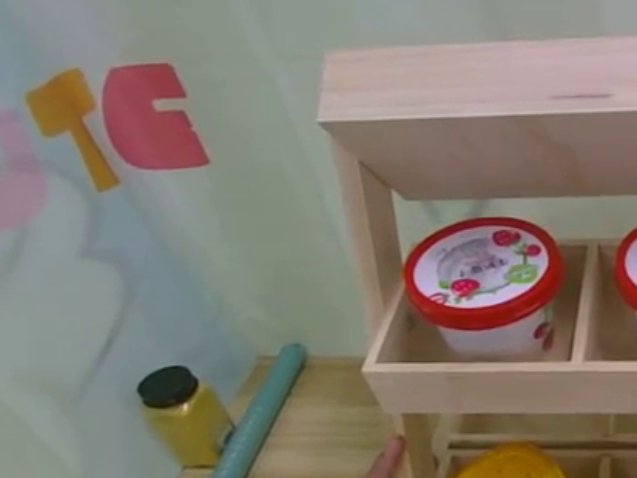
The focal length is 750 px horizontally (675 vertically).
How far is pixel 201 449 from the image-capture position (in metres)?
0.72

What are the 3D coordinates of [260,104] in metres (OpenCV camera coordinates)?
(-0.042, -0.120, 0.677)

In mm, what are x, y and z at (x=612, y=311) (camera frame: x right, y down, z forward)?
(191, 54, 485)

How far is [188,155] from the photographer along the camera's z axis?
0.71 meters

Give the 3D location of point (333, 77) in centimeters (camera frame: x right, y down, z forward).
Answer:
(0.9, -9.6, 43.6)

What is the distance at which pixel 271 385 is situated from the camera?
77.5 centimetres

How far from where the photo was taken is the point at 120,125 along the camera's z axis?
2.291 ft

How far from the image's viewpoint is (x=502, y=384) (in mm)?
441

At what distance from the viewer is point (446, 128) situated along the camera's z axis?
0.42 meters

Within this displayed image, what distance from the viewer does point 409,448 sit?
1.790 ft

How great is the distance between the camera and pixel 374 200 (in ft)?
1.65

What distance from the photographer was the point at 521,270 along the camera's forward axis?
0.45m
